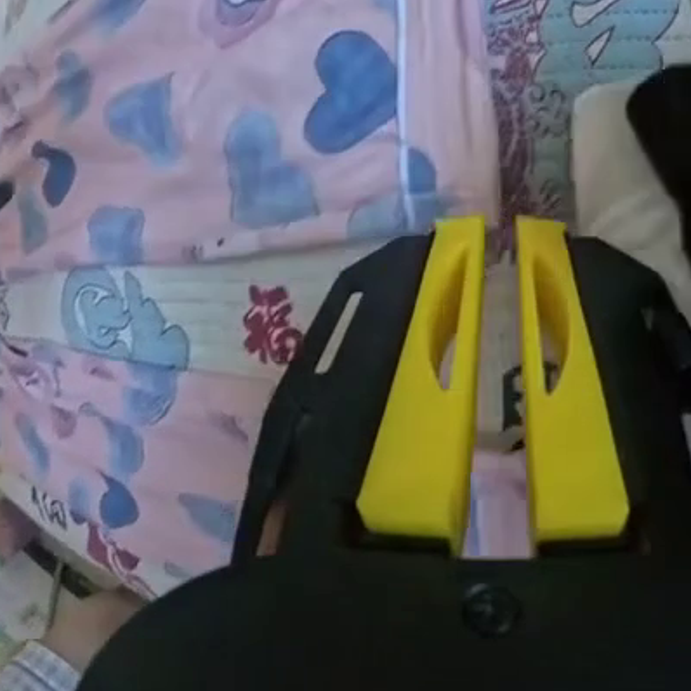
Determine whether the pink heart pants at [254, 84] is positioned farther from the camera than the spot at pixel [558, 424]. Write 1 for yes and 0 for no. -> 1
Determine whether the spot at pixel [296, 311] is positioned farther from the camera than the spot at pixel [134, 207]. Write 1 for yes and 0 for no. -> 0
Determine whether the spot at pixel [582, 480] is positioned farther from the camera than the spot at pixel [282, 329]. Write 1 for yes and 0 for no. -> 0
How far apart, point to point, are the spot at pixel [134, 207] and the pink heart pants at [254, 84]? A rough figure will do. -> Approximately 12 cm
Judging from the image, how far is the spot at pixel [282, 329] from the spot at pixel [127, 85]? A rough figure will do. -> Approximately 19 cm
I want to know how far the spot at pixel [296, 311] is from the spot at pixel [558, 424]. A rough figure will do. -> Approximately 20 cm
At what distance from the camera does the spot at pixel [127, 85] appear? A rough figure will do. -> Approximately 29 cm
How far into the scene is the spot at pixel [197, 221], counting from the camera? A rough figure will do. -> Approximately 28 cm
